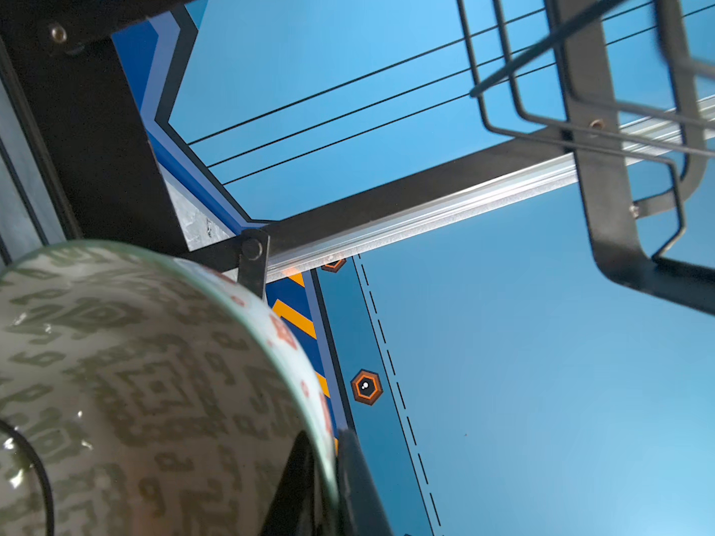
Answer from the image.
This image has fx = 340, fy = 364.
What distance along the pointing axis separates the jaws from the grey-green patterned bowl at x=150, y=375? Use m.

approx. 0.031 meters

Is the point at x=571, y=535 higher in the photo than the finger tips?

no

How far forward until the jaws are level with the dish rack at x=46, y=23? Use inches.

approx. 3.6 inches

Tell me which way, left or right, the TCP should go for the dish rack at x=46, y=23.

left

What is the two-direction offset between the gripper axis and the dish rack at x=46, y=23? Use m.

left by 0.110 meters and up by 0.105 meters

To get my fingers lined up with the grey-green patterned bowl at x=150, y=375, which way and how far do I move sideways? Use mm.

left by 66 millimeters

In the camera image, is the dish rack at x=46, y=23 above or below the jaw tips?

above

